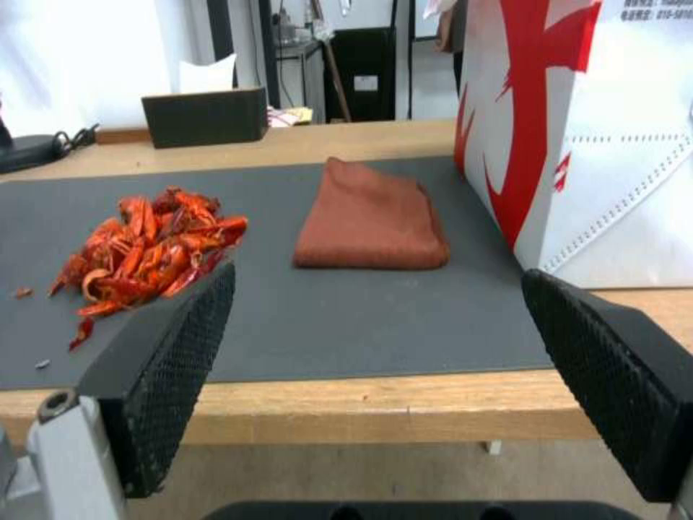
As the crow flies, the spot at (240, 250) to the shrimp seen at (144, 250) is 9.1 centimetres.
The picture puts the shrimp seen at (144, 250) at a depth of 34.7 centimetres.
The distance from the camera to the spot at (652, 61) is 23.6 centimetres.
Depth-wise, of the spot at (469, 113) and the spot at (240, 250), the nearer is the spot at (240, 250).
